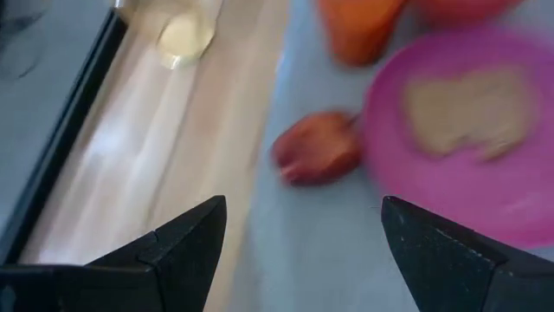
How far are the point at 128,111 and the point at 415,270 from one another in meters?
0.350

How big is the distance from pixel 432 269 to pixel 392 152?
7.51 inches

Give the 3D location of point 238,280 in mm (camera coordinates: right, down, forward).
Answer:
(-38, 112, 258)

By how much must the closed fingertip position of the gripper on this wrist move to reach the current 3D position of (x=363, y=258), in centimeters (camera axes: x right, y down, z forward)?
(6.3, 6.7, 13.2)

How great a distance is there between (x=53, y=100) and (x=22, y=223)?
156.0 cm

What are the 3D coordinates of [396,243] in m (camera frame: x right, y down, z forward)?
(0.040, 0.029, 0.095)

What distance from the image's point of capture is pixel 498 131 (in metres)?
0.236

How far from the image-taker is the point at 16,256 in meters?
0.308

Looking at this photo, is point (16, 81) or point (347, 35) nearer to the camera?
point (347, 35)

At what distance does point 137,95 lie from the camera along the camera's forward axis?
1.122 feet

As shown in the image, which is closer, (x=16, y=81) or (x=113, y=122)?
(x=113, y=122)

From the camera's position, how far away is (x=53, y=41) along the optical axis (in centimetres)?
162.8

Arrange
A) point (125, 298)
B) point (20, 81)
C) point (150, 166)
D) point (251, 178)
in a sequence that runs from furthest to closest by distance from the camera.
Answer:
point (20, 81) → point (150, 166) → point (251, 178) → point (125, 298)

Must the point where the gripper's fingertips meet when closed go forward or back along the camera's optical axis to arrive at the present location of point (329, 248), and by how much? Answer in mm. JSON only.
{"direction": "forward", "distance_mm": 140}

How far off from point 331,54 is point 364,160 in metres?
0.118

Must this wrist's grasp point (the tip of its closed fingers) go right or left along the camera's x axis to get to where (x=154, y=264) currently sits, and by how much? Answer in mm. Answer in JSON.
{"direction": "left", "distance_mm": 36}

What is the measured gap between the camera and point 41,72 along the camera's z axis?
5.179ft

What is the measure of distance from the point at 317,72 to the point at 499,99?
0.168 m

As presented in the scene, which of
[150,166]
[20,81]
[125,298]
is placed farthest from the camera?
[20,81]

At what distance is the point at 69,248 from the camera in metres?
0.302

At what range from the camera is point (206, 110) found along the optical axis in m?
0.316

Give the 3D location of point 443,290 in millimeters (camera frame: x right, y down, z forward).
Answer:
(43, 34, 73)

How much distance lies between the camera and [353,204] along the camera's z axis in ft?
0.840

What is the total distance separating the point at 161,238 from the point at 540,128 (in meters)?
0.309

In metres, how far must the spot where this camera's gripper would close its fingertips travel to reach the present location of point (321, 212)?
0.156

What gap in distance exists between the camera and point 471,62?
26.4 centimetres

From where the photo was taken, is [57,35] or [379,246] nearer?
[379,246]
